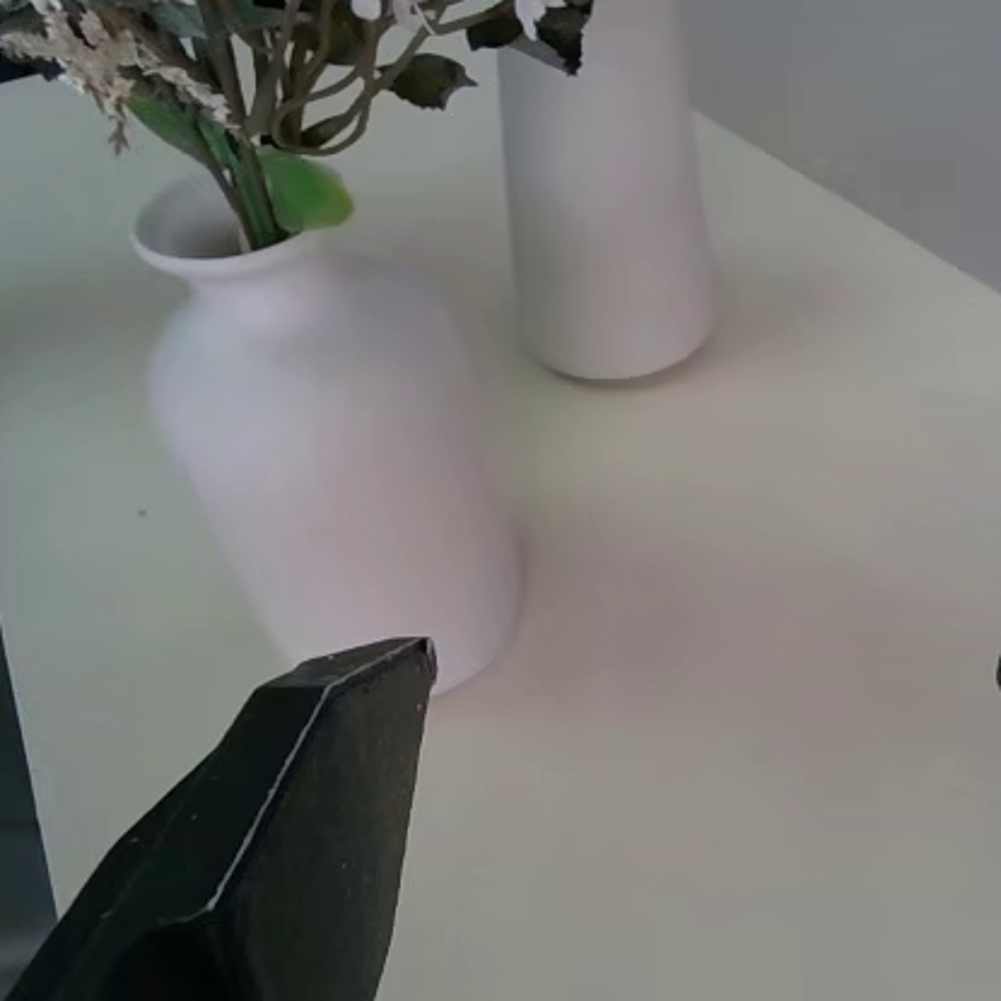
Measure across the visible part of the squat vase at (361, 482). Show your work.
Actual span ≈ 14.4 cm
Edge pixels: (208, 182), (462, 680)
Apparent span = sqrt((462 - 208)^2 + (680 - 182)^2) = 559 px
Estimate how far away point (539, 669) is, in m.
0.292
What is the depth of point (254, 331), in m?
0.197
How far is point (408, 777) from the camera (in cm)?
9.5
